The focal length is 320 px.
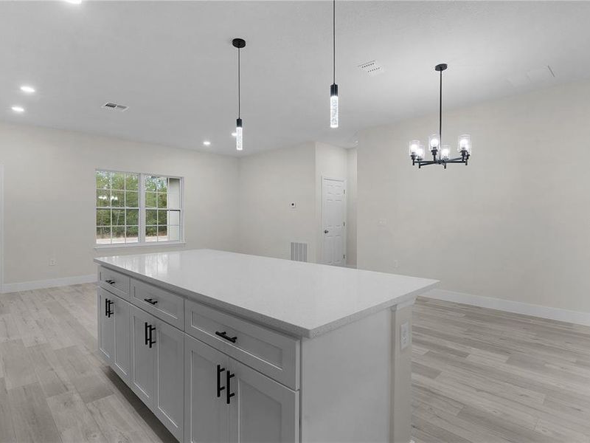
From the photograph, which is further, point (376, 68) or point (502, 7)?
point (376, 68)

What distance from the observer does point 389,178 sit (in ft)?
17.1

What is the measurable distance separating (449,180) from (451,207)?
1.26 ft

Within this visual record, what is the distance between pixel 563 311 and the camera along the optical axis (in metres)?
3.73

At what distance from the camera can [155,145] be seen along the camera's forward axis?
6.81 m

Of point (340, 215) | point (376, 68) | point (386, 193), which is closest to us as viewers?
point (376, 68)

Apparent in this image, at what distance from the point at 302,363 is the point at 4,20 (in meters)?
3.43

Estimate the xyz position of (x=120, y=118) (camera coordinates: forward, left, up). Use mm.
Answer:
(5033, 2744, 1617)

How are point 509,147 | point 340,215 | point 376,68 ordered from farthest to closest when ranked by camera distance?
point 340,215 → point 509,147 → point 376,68

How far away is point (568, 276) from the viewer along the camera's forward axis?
369cm

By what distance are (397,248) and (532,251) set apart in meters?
1.75

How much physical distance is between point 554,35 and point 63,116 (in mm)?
6166

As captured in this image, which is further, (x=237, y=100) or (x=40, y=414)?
(x=237, y=100)

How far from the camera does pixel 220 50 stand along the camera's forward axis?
2.97 metres

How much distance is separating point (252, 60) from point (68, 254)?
494 cm

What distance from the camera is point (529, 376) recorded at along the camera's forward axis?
2.45 meters

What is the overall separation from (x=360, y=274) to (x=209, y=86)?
119 inches

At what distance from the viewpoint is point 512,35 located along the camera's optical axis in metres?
2.70

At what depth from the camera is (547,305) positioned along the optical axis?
3.84 m

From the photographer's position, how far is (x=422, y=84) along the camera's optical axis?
3689mm

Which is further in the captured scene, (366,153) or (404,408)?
(366,153)

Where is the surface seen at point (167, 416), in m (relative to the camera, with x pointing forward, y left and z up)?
(1.72, 0.68, -1.04)

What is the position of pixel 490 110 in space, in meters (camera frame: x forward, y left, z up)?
(4.22, -2.59, 1.47)
